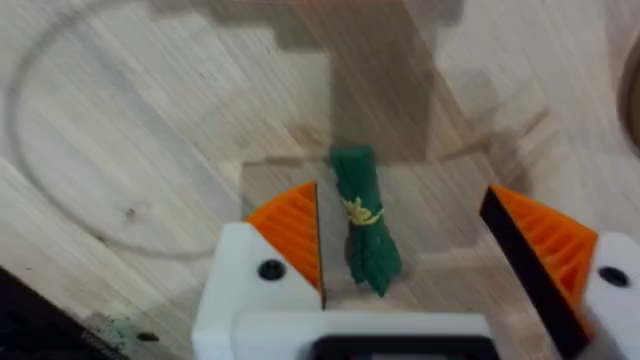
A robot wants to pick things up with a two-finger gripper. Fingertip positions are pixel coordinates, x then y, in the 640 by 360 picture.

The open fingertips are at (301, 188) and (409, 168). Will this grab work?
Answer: Yes

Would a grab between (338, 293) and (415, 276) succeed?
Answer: No

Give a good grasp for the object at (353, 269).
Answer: [[330, 223], [398, 209]]

